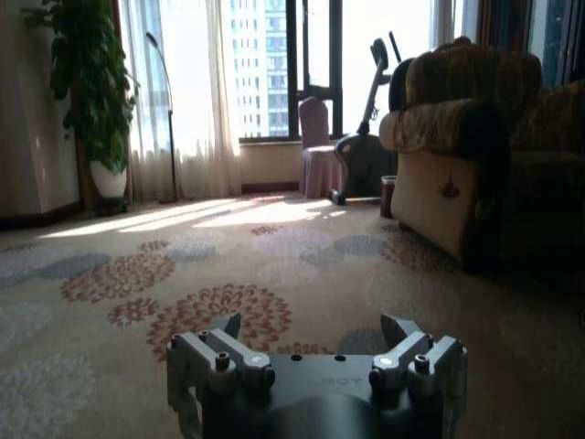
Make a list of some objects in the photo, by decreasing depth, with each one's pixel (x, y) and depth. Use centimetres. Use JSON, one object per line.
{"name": "white sheer curtain", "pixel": [188, 33], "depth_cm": 343.4}
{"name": "pink covered chair", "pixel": [323, 172], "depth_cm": 341.7}
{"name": "exercise bike", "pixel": [363, 158], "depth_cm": 314.3}
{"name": "white plant pot", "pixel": [110, 185], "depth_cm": 291.0}
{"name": "green potted plant", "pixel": [88, 66], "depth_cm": 267.9}
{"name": "red trash bin", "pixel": [388, 182], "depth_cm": 248.7}
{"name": "brown upholstered armchair", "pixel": [491, 168], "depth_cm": 144.4}

